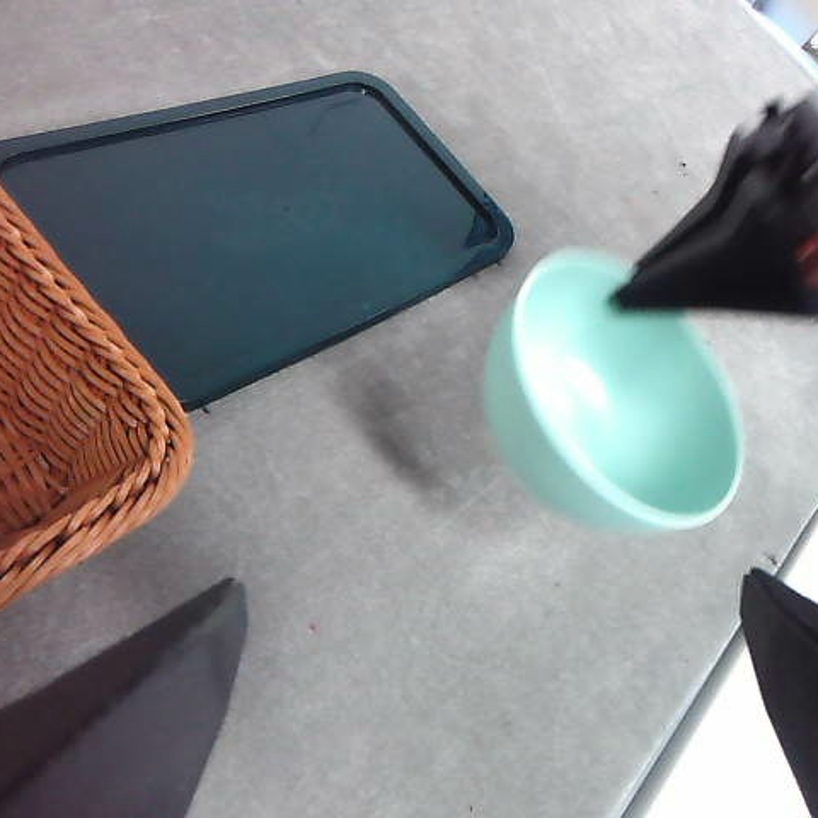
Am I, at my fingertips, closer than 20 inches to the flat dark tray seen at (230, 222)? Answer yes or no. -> Yes.
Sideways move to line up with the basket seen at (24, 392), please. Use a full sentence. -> In the left-right direction, the basket seen at (24, 392) is displaced from the claw by 18.1 centimetres to the left.
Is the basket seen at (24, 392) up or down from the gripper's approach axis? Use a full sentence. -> In gripper coordinates, the vertical direction toward the basket seen at (24, 392) is down.
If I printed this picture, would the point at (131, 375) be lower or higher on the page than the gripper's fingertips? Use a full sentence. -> In the picture, the point at (131, 375) appears higher than the gripper's fingertips.
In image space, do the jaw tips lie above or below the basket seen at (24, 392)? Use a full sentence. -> In the image, the jaw tips are below the basket seen at (24, 392).
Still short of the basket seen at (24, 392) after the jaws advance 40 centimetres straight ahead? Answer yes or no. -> No.
